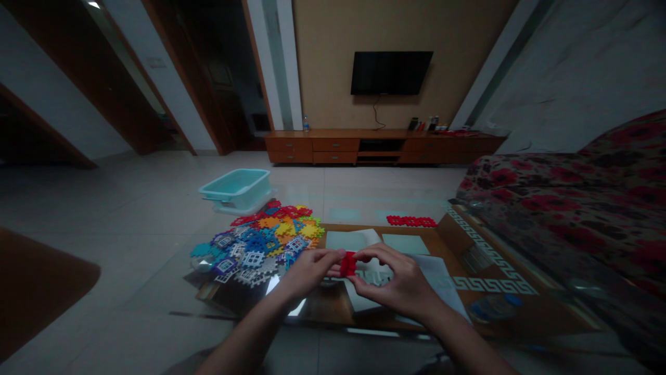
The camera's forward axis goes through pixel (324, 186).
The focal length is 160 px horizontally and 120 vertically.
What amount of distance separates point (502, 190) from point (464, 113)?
149.2 cm

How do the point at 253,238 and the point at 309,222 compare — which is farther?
the point at 309,222

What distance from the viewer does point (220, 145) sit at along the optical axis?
94.96 inches

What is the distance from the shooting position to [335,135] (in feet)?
6.199

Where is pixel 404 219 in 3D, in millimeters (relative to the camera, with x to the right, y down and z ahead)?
(293, 159, 589)

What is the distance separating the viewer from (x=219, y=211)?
66.4cm

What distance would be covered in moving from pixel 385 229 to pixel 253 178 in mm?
706

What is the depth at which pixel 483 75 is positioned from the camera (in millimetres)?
1538

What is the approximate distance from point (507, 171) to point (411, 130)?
1433 mm

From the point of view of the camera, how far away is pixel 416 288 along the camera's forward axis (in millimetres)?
214

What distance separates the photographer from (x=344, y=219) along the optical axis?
46.93 inches

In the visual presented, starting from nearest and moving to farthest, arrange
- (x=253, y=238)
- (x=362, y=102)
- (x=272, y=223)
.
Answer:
(x=253, y=238) < (x=272, y=223) < (x=362, y=102)

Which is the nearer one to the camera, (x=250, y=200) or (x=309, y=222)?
(x=309, y=222)

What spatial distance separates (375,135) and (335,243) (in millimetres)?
1795

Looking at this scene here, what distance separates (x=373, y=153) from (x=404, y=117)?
724 millimetres

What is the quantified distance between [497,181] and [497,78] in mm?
1597

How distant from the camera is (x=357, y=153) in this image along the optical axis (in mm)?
1844

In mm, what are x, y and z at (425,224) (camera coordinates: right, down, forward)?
(357, 173, 565)

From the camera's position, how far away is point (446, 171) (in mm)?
1886

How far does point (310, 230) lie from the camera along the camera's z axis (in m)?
0.524

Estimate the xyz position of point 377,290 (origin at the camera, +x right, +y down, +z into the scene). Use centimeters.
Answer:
(7.4, 19.1, 22.5)

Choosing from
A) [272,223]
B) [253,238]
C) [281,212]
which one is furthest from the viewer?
[281,212]
